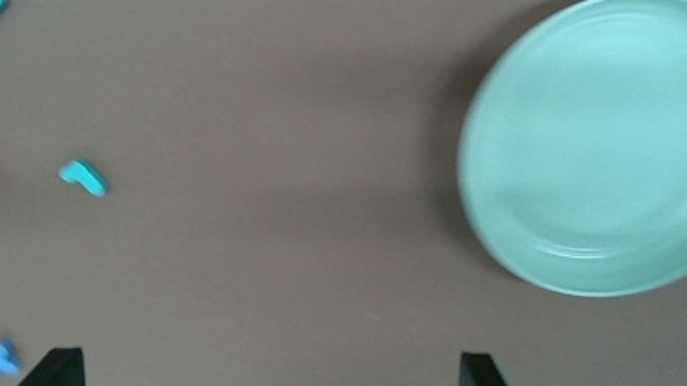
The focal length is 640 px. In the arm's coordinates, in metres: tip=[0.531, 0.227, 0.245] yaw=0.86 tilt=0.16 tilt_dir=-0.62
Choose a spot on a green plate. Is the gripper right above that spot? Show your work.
Green plate: pixel (623, 142)
Going straight down, the gripper lands at: (292, 123)
Gap right in the picture ≈ 0.210 m
Gap up in the picture ≈ -0.013 m
Picture right, in the arm's axes = (cos(yaw), sin(yaw)) = (cos(0.86), sin(0.86)) = (0.652, 0.758)
Picture up, in the arm's axes = (-sin(yaw), cos(yaw)) = (-0.758, 0.652)
Move = gap right × picture right + gap up × picture up = 0.210 × (0.652, 0.758) + (-0.013) × (-0.758, 0.652) = (0.147, 0.151) m
New position = tip + move = (0.531, 0.227) + (0.147, 0.151) = (0.678, 0.378) m
Distance to move = √(0.147² + 0.151²) = 0.211 m
Lined up (within 0.02 m)? 0.211 ≥ 0.02, so no
